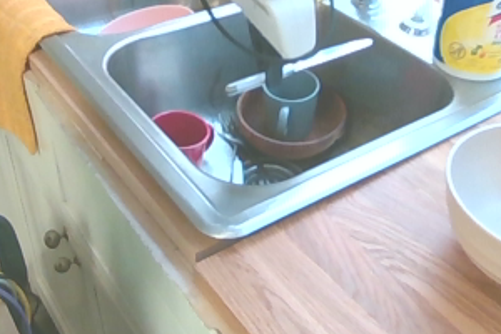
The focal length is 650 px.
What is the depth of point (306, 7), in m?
0.69
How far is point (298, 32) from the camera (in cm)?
69.5
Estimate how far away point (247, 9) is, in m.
0.78
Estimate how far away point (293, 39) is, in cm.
69.7
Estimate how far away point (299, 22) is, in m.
0.69
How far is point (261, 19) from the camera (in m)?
0.74
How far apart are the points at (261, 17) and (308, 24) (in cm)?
6.8
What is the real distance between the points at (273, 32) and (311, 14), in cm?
5.1
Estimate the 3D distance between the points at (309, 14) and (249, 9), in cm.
10.4
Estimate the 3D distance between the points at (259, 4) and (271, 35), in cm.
4.0
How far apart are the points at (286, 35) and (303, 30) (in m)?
0.02
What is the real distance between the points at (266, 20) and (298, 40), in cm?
5.0
